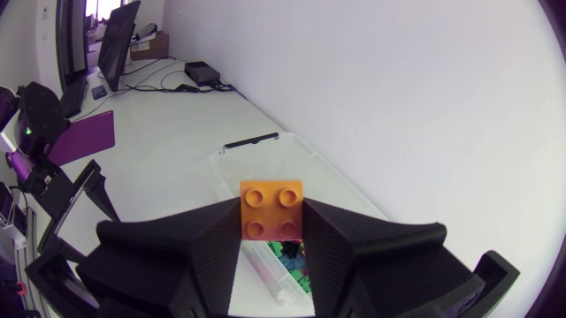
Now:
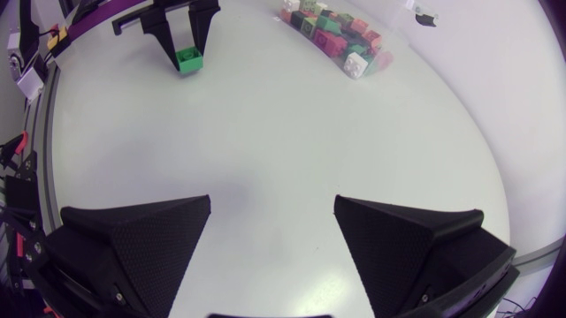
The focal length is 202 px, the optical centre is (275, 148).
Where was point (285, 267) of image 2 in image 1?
out of view
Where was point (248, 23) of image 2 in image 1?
hidden
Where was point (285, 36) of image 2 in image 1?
hidden
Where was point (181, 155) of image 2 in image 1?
out of view
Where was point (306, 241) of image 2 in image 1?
out of view
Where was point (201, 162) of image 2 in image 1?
out of view
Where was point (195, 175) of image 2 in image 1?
out of view
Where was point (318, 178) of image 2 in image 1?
out of view
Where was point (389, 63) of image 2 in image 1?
hidden
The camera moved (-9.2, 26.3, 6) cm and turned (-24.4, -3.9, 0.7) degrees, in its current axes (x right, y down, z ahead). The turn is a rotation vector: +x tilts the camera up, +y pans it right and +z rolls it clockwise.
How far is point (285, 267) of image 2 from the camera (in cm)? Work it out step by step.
Same point in image 1: out of view, so can't triangulate
Depth by eye ≈ 17.2 cm
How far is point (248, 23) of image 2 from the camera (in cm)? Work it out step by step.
Same point in image 1: hidden, so can't triangulate
Depth by eye ≈ 34.8 cm
